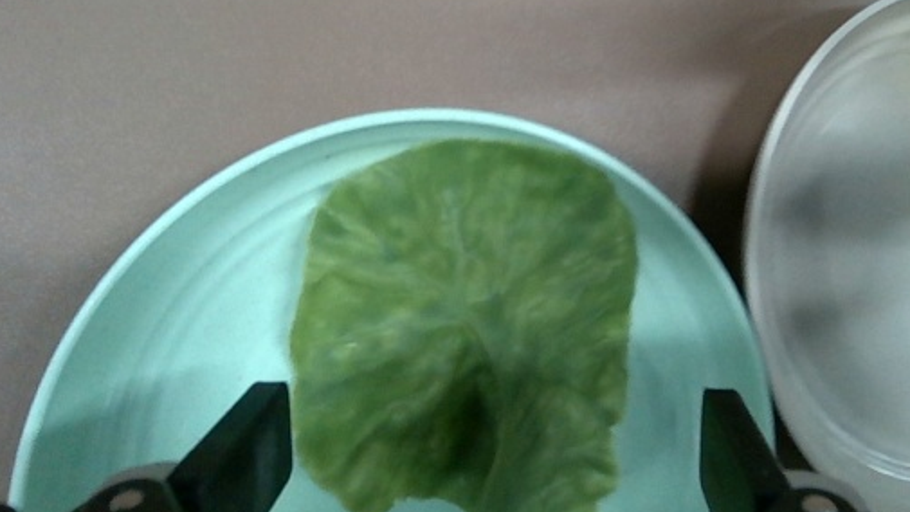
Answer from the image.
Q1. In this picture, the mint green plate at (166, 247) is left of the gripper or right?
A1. Left for the mint green plate at (166, 247).

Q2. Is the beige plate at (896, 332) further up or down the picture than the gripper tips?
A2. The beige plate at (896, 332) is further up in the picture.

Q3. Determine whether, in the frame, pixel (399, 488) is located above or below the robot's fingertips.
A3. Pixel (399, 488) appears below the robot's fingertips in the frame.

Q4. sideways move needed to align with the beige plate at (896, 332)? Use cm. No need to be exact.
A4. Just about 14 centimetres to the right.

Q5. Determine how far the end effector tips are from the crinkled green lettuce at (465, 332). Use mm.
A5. Looks like 44 millimetres.

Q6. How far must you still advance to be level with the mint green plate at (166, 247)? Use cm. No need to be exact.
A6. 2 centimetres.

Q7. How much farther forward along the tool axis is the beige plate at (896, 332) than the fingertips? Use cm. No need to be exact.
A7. Looks like 10 centimetres.

